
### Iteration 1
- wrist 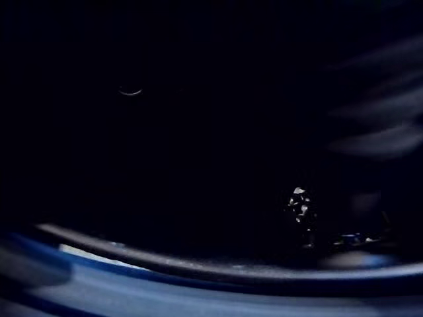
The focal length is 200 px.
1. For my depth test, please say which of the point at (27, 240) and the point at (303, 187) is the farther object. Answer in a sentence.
The farther one is the point at (303, 187).
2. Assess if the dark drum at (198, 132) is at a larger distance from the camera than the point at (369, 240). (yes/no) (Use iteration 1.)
Yes.
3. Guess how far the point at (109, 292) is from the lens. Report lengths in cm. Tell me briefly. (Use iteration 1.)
3.4 cm or so.

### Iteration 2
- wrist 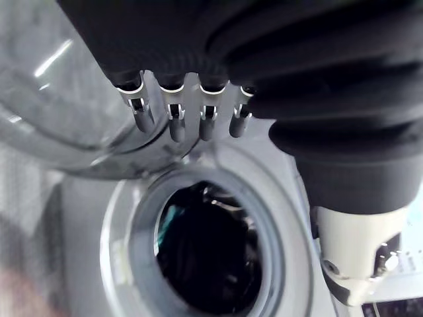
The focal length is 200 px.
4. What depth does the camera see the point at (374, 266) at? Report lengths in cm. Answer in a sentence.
The camera is 10.5 cm from the point at (374, 266).
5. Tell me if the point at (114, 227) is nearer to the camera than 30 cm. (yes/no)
No.
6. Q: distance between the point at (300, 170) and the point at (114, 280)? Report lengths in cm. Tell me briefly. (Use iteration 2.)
~52.2 cm
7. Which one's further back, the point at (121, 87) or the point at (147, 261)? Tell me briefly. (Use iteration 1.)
the point at (121, 87)
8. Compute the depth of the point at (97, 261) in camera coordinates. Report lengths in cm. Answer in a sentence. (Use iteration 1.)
It's roughly 4.1 cm from the lens.
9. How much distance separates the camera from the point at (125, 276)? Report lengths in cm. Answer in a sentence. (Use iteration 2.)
It's about 44.0 cm away.
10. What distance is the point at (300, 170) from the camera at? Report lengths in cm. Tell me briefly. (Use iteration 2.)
7.7 cm from the camera.
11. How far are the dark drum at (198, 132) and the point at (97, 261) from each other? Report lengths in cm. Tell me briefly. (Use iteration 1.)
Around 6.0 cm, point to point.
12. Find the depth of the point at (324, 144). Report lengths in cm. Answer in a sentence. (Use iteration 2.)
The depth is 6.3 cm.
